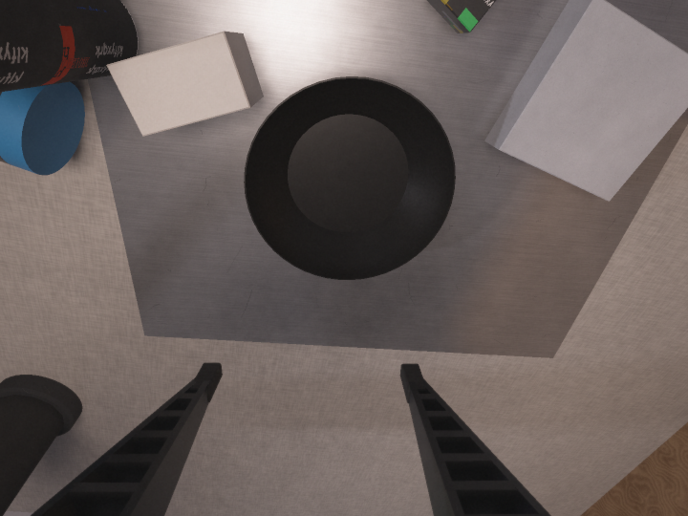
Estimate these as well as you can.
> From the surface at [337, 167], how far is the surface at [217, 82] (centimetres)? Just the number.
11.0
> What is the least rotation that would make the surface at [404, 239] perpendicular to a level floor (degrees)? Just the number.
38
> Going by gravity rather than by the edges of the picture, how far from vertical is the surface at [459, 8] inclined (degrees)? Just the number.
89
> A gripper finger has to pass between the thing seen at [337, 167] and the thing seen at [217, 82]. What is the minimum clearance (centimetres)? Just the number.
1.0
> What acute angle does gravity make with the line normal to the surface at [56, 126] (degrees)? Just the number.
90
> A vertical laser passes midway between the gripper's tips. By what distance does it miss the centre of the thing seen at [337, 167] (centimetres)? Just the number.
4.8
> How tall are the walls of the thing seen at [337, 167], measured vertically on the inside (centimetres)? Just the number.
3.5
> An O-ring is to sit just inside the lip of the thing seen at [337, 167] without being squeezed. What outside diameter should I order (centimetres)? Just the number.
15.3
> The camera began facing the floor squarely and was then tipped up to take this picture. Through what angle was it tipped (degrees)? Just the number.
31
